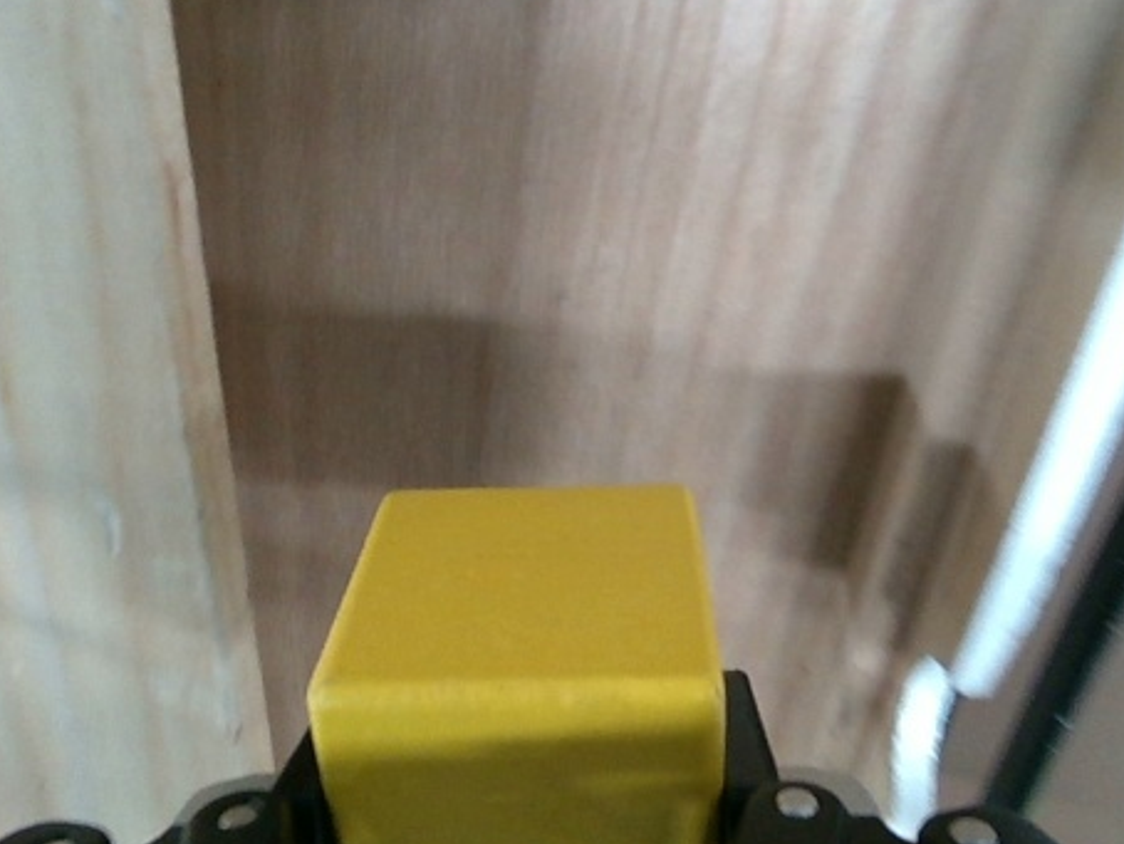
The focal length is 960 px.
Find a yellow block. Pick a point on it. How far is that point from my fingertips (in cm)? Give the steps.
Where the fingertips would meet: at (542, 716), depth ≈ 16.4 cm
Yellow block: at (518, 696), depth ≈ 11.2 cm
Ahead = object depth - fingertip depth = 11.2 - 16.4 = -5.2 cm
Right of the fingertips ≈ 0.1 cm
Down from the fingertips ≈ -2.1 cm
Distance = sqrt(ahead^2 + right^2 + down^2) = sqrt((-5.2)^2 + 0.1^2 + (-2.1)^2) = 5.6 cm
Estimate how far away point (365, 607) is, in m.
0.13
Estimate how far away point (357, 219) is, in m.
0.26
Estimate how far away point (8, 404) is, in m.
0.17
